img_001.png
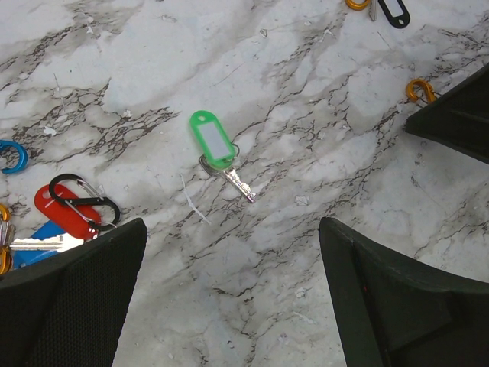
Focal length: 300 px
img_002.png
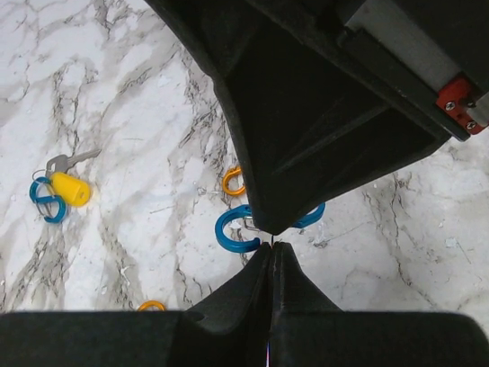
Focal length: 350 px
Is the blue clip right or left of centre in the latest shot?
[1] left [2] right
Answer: [1] left
